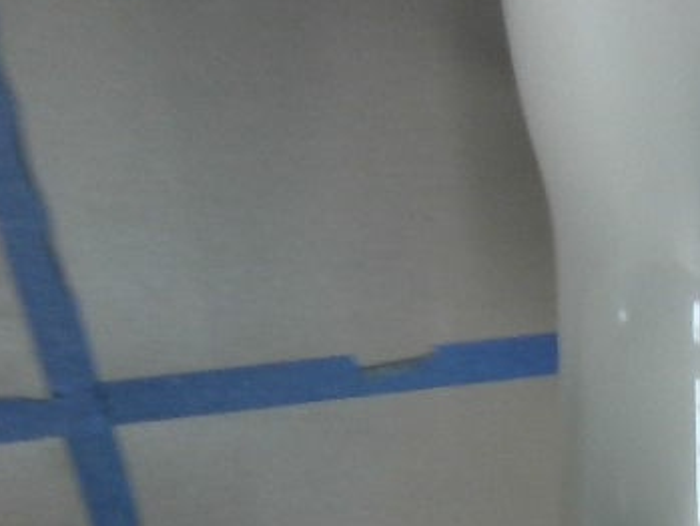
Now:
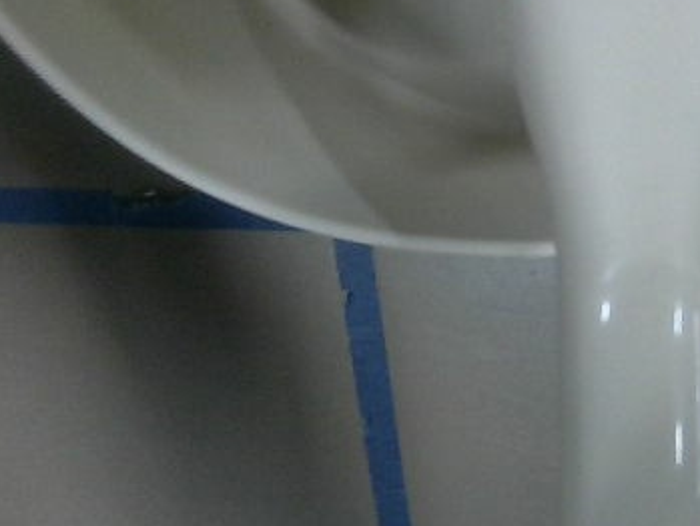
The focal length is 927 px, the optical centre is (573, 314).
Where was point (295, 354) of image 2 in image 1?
out of view
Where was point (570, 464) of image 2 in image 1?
moved
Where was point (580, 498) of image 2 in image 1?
moved
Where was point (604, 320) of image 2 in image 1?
moved
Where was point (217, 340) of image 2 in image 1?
out of view
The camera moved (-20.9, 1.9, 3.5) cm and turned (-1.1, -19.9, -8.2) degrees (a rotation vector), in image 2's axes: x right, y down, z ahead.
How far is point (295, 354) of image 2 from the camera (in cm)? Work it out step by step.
Match in image 1: out of view, so can't triangulate
Depth by eye ≈ 23.8 cm
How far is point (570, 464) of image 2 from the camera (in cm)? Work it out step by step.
Match in image 1: it moved, so can't triangulate
Depth by eye ≈ 12.7 cm
